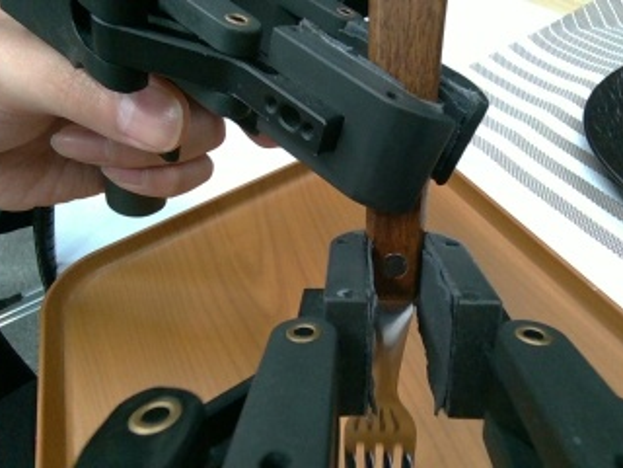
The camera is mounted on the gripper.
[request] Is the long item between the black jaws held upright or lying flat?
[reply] Held upright
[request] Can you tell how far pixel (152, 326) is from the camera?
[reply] Around 25 centimetres.
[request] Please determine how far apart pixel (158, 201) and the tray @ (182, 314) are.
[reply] Around 9 centimetres.
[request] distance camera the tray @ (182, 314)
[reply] Around 25 centimetres.
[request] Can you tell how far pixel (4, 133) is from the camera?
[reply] Around 15 centimetres.
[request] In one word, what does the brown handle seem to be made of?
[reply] Wood
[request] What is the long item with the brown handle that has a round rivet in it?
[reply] It is a fork.
